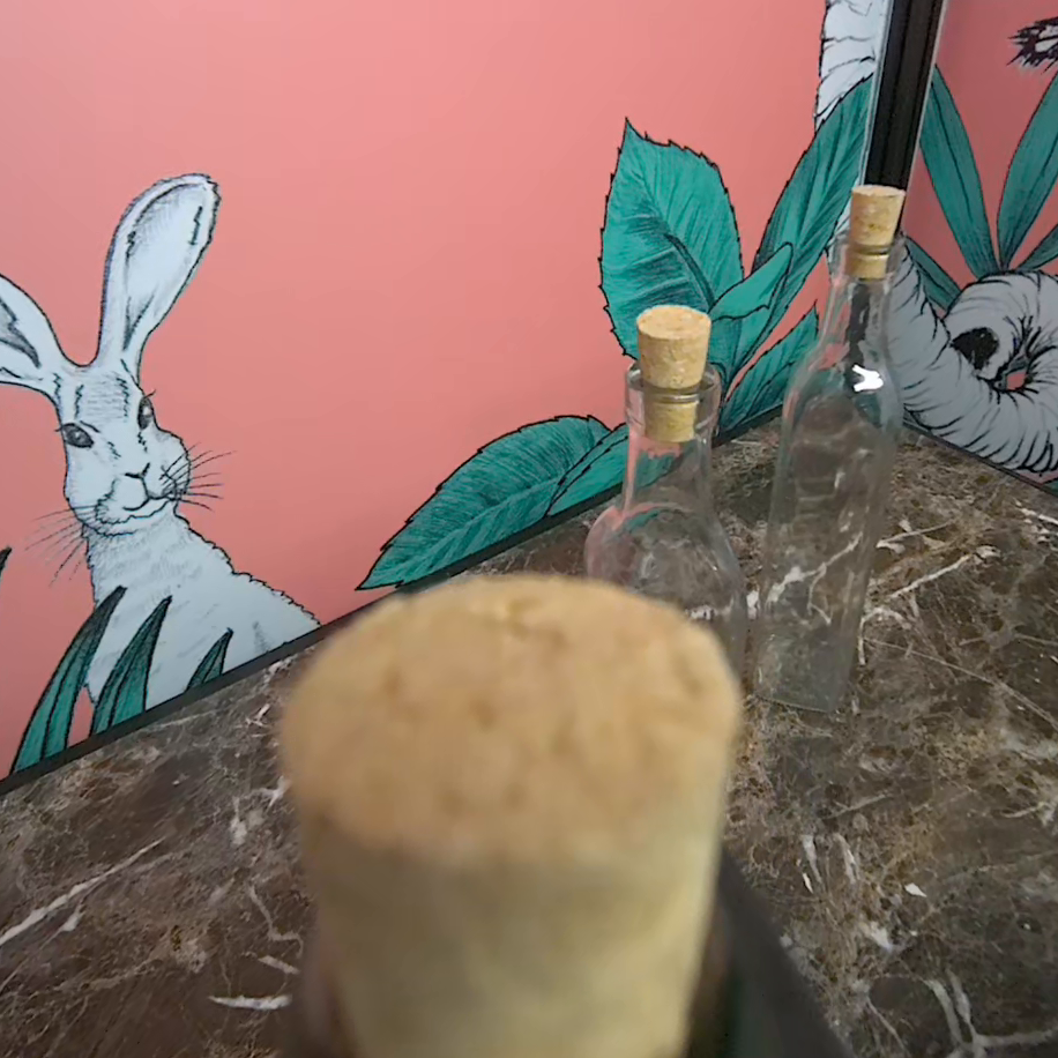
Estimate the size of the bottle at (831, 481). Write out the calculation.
Physical size ~ 27.0 cm
Opposite edges: (794, 705), (880, 186)
Size in the image = sqrt((880 - 794)**2 + (705 - 186)**2) = 526 px
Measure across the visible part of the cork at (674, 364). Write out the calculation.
Physical size ~ 4.0 cm
Opposite edges: (674, 305), (674, 442)
Size in the image = 442 - 305 = 137 px
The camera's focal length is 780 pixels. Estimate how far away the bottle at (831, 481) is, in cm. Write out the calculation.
Distance = focal length * physical size / size in the image = 780 * 27.0 / 526 = 40.0 cm
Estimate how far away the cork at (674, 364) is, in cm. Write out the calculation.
Distance = focal length * physical size / size in the image = 780 * 4.0 / 137 = 22.8 cm
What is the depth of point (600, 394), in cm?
64.3
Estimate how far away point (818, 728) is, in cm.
44.4
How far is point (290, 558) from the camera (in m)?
0.523
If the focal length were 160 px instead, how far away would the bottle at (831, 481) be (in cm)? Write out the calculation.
Distance = focal length * physical size / size in the image = 160 * 27.0 / 526 = 8.2 cm
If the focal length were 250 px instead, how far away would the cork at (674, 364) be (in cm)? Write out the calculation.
Distance = focal length * physical size / size in the image = 250 * 4.0 / 137 = 7.3 cm
